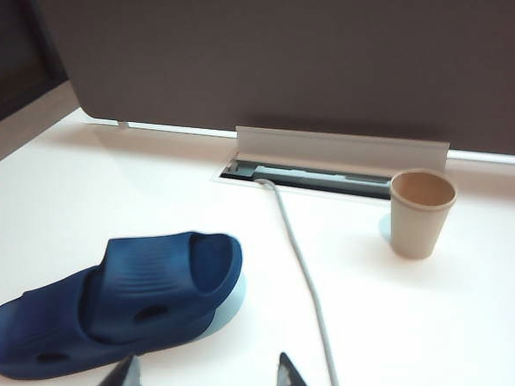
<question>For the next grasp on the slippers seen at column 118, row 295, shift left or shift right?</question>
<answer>Left</answer>
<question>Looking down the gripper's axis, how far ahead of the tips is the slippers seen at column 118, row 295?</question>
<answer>9.2 inches</answer>
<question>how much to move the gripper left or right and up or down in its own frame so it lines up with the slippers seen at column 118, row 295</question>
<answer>Left: 4.9 inches / down: 8.2 inches</answer>
